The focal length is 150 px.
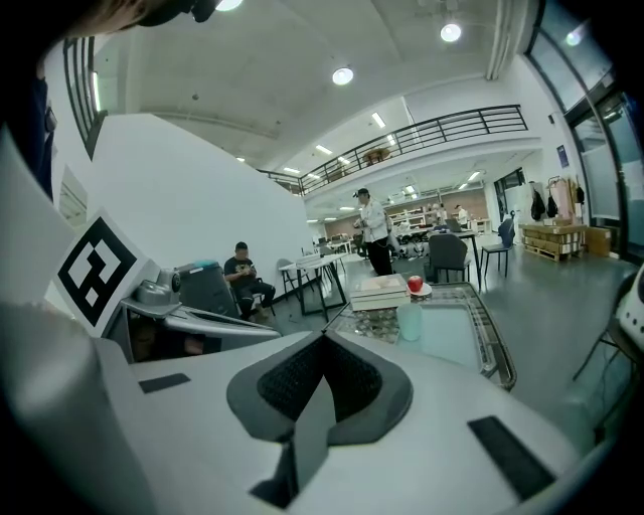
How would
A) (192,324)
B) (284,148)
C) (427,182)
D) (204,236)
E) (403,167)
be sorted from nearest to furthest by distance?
1. (192,324)
2. (204,236)
3. (403,167)
4. (427,182)
5. (284,148)

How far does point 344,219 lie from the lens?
6.65m

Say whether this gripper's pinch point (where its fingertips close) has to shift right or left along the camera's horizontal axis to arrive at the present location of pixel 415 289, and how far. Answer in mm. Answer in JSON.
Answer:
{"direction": "right", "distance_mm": 462}

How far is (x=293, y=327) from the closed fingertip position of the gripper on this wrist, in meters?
1.95

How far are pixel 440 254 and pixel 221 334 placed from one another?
194.2 centimetres

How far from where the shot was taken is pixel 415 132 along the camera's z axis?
315.5cm

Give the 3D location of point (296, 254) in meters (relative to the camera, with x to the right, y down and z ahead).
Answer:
(-0.594, -0.046, 3.366)

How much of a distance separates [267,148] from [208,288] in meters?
6.34

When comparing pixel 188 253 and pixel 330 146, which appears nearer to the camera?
pixel 188 253

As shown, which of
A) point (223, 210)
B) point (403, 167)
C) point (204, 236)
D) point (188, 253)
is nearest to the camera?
point (188, 253)

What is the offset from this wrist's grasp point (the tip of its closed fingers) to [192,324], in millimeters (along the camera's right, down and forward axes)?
(-84, -6, -24)

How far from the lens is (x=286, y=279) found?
2.78m

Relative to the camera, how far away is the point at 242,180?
241.0 centimetres

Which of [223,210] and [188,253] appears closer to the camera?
[188,253]

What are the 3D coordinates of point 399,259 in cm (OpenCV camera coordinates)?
(205.2, 5.2, 381.7)

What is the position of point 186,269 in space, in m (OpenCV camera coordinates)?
(-1.304, 0.115, 1.173)

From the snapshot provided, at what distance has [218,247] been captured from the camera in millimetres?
1992

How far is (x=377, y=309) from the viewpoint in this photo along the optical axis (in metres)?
0.66

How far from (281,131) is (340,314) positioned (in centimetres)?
684.1

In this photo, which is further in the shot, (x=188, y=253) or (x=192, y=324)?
(x=188, y=253)

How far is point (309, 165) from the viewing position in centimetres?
615.5

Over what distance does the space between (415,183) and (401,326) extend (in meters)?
5.95

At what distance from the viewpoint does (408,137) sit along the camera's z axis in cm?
341.3

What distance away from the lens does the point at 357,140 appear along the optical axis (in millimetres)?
5178

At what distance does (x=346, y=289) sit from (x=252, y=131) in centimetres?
631.0

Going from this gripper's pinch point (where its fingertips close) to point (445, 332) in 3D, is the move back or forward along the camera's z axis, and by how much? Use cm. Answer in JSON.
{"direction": "forward", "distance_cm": 27.5}

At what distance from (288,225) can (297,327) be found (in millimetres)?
2216
